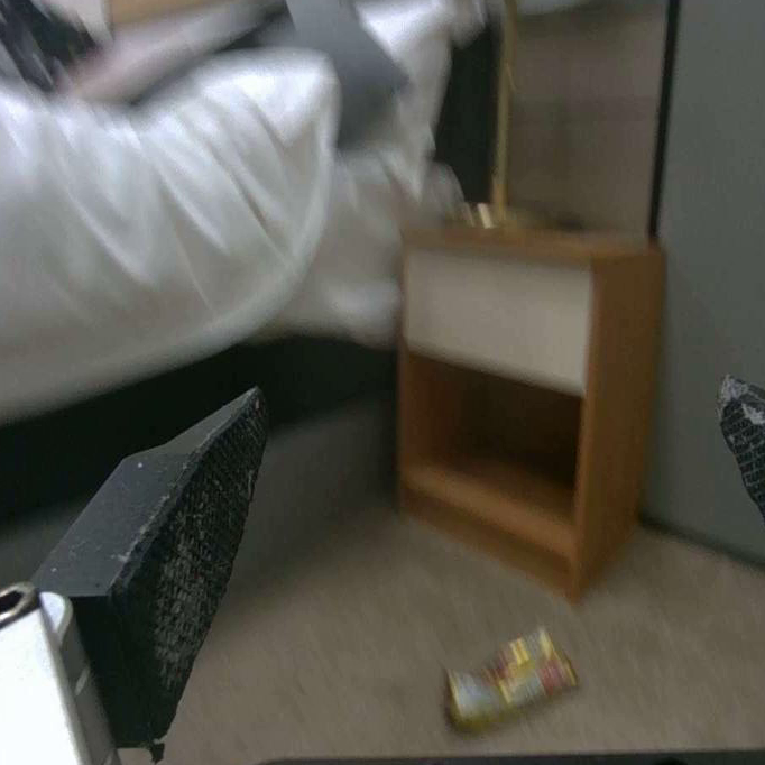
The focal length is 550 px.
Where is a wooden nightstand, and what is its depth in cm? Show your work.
Position in the image: (525, 402)
Opposite edges: (397, 390), (652, 418)
Span in pixels = √((652 − 397)² + (418 − 390)²) = 257 px
Actual span ≈ 45.1 cm
Depth = focal length × actual span / span in pixels = 550 × 45.1 / 257 = 96.5 cm
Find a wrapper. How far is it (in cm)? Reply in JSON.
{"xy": [513, 679], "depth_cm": 65.7}
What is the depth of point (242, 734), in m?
0.57
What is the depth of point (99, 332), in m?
0.59
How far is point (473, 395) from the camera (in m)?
1.09
